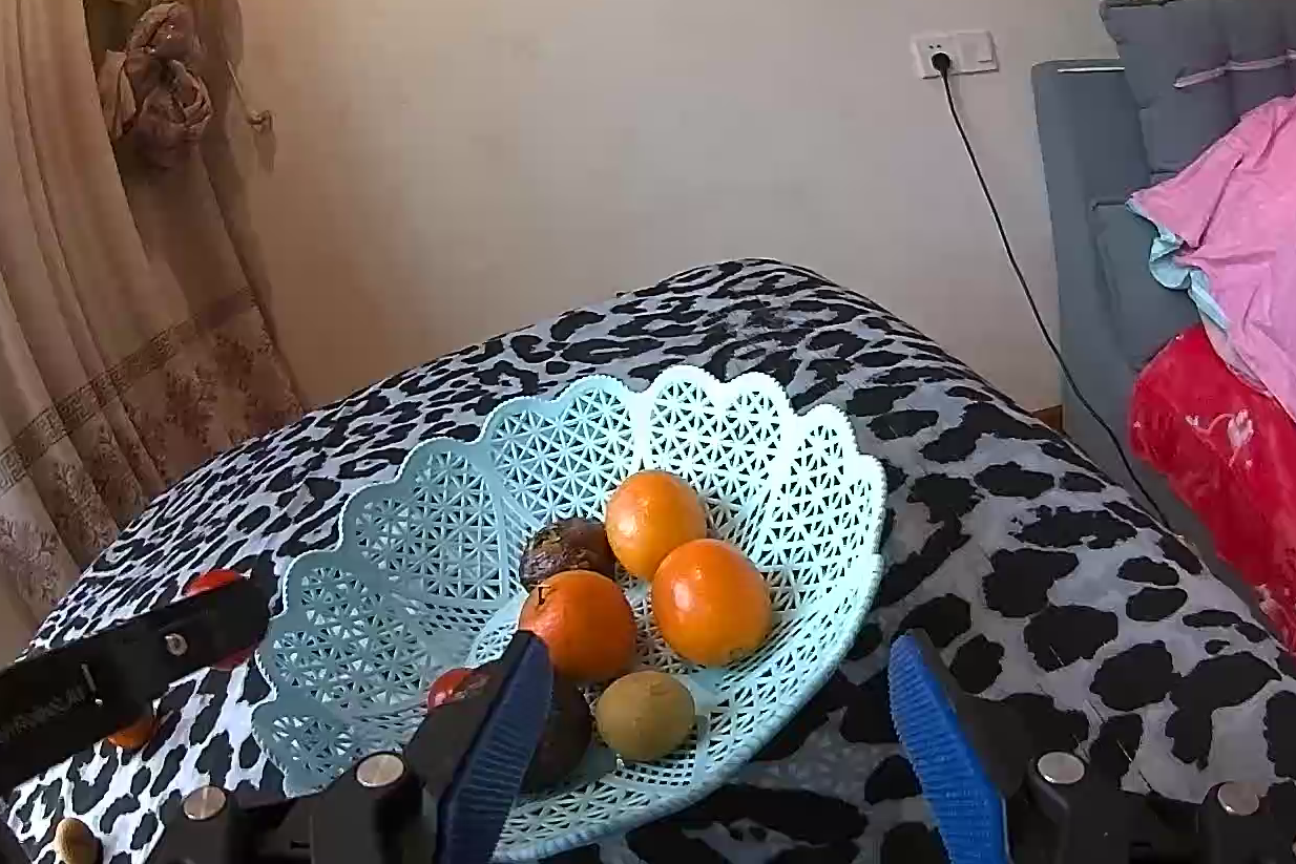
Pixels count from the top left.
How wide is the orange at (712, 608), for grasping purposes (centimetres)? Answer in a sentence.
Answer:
The breadth of the orange at (712, 608) is about 3.7 cm.
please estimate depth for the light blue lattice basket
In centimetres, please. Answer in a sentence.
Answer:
The distance between the camera and the light blue lattice basket comes out to 24.4 cm.
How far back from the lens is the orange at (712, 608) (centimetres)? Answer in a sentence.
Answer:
The distance from the camera to the orange at (712, 608) is 19.1 cm.
